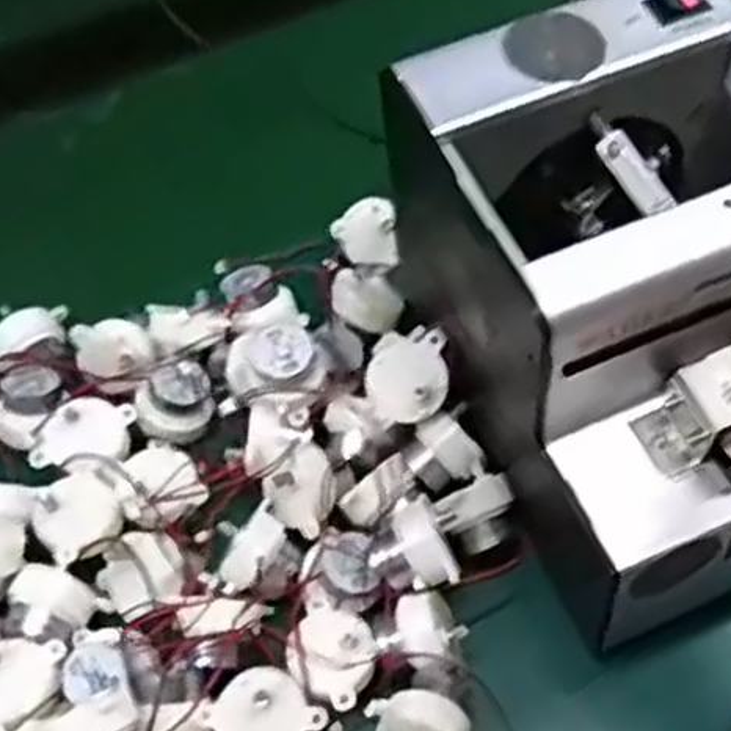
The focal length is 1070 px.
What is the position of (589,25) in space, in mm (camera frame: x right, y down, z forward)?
(77, -115, 377)

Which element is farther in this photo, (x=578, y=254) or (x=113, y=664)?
(x=113, y=664)

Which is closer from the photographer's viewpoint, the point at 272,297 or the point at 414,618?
the point at 414,618

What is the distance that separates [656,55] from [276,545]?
0.224 m

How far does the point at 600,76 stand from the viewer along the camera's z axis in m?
0.365

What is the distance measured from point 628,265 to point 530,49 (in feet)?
0.306

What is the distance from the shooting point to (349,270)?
1.559ft

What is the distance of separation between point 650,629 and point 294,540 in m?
0.141

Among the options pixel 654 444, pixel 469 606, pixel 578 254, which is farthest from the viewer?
pixel 469 606

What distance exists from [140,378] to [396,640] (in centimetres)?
15.8

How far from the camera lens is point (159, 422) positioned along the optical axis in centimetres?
45.6

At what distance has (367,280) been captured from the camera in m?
0.480

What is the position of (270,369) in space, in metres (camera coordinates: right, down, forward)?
(-0.036, 0.002, 0.422)

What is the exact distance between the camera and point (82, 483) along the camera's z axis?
16.98 inches

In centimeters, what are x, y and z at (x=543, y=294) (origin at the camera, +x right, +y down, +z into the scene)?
(5.3, -2.1, 31.6)

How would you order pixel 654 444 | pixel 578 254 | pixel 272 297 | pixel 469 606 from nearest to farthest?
pixel 578 254
pixel 654 444
pixel 469 606
pixel 272 297

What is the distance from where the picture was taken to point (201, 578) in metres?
0.408

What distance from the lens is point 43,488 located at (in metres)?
0.427

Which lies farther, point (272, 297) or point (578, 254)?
point (272, 297)

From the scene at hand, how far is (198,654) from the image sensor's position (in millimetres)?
390

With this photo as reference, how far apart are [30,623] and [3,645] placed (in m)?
0.012

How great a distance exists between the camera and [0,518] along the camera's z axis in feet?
1.373

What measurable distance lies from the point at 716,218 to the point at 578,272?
4.7cm
